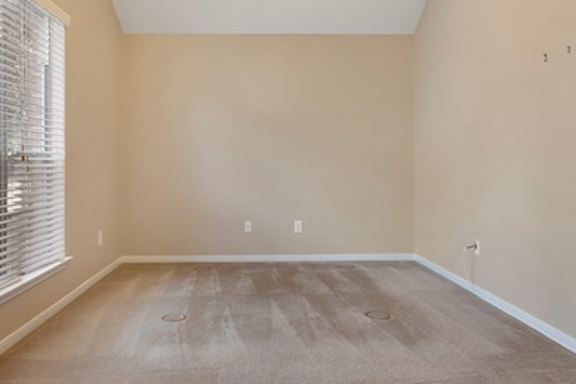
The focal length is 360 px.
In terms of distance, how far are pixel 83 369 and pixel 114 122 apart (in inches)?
89.4

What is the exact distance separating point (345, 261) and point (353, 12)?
2.49 meters

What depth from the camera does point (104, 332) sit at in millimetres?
2157

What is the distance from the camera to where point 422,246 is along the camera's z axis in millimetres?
3809

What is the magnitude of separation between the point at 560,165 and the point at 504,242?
0.69m

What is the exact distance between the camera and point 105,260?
321 centimetres

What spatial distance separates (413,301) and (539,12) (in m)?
2.03

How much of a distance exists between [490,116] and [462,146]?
407 millimetres

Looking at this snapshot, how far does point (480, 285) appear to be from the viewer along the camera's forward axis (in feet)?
9.53

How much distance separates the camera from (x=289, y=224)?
3812 millimetres

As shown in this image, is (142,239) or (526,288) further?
(142,239)

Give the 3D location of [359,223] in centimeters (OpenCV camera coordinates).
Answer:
(71, 29, 389)

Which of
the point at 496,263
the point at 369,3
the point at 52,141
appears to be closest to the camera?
the point at 52,141

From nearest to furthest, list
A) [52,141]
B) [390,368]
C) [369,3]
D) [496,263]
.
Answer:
[390,368] < [52,141] < [496,263] < [369,3]

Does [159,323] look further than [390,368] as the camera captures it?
Yes

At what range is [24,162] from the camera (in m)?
2.01

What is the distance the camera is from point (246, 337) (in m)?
2.17

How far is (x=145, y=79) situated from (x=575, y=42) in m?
3.34

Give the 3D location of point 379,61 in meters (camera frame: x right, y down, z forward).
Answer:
(0.94, -1.38, 3.76)

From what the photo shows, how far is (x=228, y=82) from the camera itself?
359cm

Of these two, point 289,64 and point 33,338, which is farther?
point 289,64

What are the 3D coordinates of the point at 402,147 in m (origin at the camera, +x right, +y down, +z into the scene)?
(1.17, -0.49, 3.88)

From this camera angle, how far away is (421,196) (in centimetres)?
380
